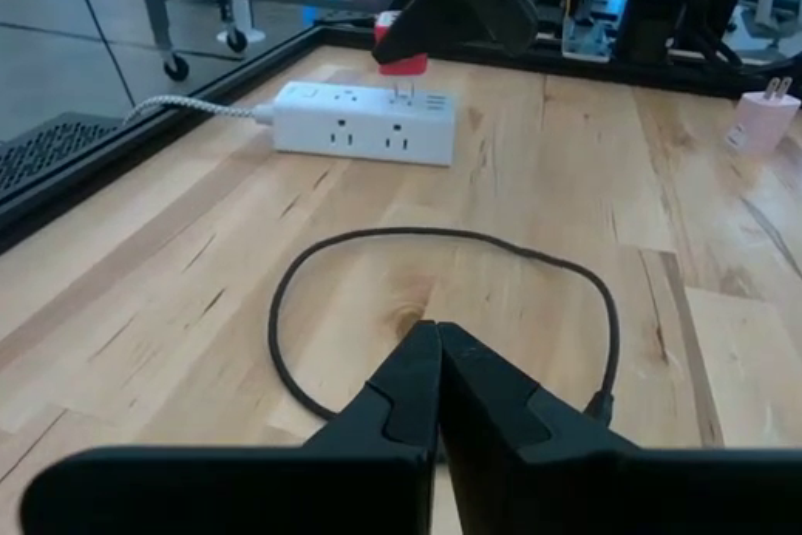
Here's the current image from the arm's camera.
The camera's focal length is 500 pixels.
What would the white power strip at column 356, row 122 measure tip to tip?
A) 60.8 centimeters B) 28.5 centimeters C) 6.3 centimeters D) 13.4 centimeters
D
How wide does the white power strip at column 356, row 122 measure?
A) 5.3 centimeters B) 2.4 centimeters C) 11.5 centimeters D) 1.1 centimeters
A
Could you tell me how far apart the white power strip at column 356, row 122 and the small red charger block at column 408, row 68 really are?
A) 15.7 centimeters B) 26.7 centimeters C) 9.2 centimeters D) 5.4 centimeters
D
